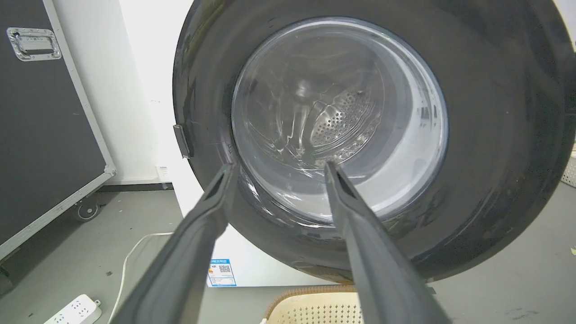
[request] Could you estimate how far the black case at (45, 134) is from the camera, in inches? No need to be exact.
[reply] About 29 in
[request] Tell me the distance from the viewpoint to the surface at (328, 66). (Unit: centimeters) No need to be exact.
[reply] About 38 cm
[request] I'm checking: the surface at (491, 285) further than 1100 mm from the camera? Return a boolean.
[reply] False
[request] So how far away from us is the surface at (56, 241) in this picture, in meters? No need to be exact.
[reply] About 0.86 m
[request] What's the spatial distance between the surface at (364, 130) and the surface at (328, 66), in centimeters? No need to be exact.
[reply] About 14 cm
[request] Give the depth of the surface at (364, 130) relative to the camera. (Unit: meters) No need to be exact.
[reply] About 0.43 m
